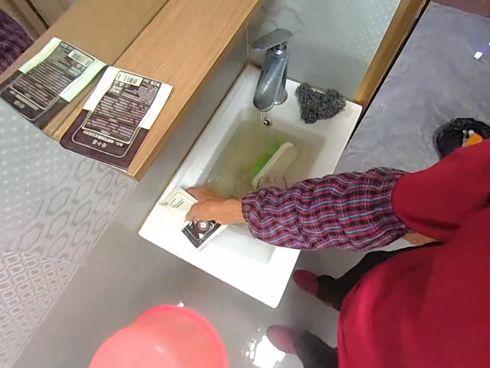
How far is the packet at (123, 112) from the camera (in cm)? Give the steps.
Edge pixels: (138, 74), (90, 158)
Real size ≈ 10.1 cm
Size in pixels = sqrt((138 - 90)^2 + (158 - 74)^2) = 97 px
Focal length ≈ 290 px
Distance = focal length * real size / size in pixels = 290 * 10.1 / 97 = 30.2 cm
